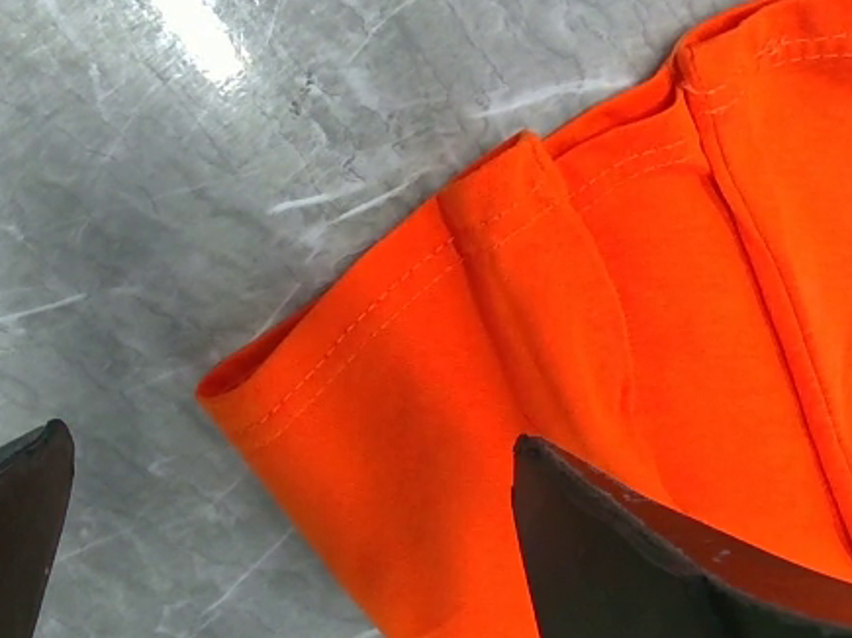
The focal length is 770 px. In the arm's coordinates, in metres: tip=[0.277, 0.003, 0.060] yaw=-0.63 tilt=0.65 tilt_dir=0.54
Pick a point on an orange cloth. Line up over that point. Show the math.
Orange cloth: at (690, 288)
Where the gripper would land: (246, 378)
Gap right in the image ≈ 0.127 m
Gap up in the image ≈ 0.017 m
Image right, in the arm's axes = (cos(yaw), sin(yaw)) = (cos(-0.63), sin(-0.63)) = (0.808, -0.589)
Image up, in the arm's axes = (-sin(yaw), cos(yaw)) = (0.589, 0.808)
Move = gap right × image right + gap up × image up = 0.127 × (0.808, -0.589) + 0.017 × (0.589, 0.808) = (0.113, -0.061) m
Goal = tip + move = (0.277, 0.003) + (0.113, -0.061) = (0.390, -0.058) m
Length of the move = √(0.113² + (-0.061)²) = 0.128 m
Lined up before moving (within 0.02 m)? 0.128 ≥ 0.02, so no
